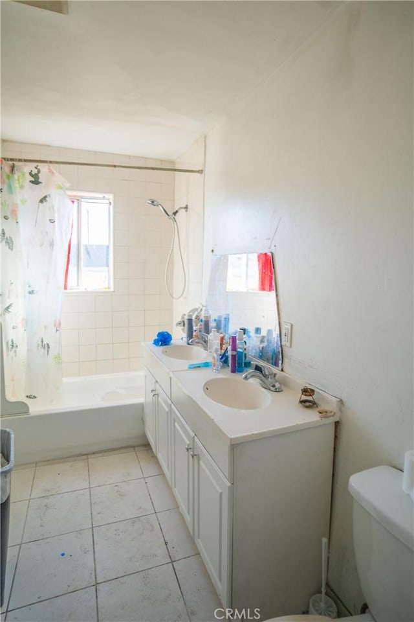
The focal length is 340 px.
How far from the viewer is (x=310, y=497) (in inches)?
52.1

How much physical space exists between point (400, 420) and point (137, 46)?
186 cm

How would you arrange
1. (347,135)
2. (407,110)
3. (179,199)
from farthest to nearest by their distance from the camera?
(179,199), (347,135), (407,110)

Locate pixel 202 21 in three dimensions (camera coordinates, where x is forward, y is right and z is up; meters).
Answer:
(1.36, -0.02, 1.16)

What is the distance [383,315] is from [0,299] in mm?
2472

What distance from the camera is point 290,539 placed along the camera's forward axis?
1305mm

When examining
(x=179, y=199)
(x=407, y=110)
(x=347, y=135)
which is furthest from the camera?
(x=179, y=199)

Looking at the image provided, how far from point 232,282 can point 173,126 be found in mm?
1234

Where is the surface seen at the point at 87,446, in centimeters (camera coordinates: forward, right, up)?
(252, -89, -100)

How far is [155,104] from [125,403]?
6.75 ft

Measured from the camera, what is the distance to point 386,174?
3.69 feet

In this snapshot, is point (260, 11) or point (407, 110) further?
point (260, 11)

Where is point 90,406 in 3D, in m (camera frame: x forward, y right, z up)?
(2.50, -0.86, -0.70)

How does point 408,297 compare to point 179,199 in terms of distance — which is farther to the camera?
point 179,199

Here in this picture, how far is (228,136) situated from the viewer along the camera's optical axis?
7.23 ft

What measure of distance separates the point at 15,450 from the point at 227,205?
221 centimetres

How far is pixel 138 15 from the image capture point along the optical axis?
4.36ft

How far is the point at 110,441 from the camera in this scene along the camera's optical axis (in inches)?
102

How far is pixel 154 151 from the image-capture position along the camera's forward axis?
119 inches

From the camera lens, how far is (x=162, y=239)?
3.42 m

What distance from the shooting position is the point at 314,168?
4.75ft

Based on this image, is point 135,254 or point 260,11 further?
point 135,254

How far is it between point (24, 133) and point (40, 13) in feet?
5.05
